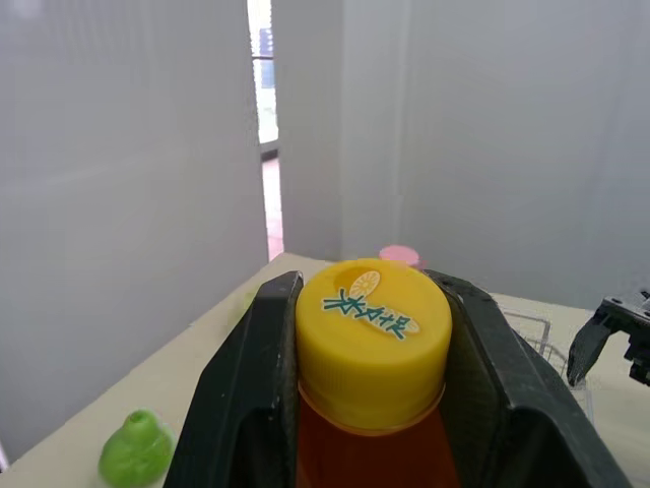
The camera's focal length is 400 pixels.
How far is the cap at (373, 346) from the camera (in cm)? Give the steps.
Actual size ≈ 3.5 cm
Endpoints: (373, 259), (373, 430)
Size in pixels = 430 - 259 = 171 px
Distance = focal length · actual size / size in pixels = 400 · 3.5 / 171 = 8.2 cm
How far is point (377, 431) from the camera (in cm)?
7.4
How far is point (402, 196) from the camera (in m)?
1.035
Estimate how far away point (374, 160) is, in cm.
100.4
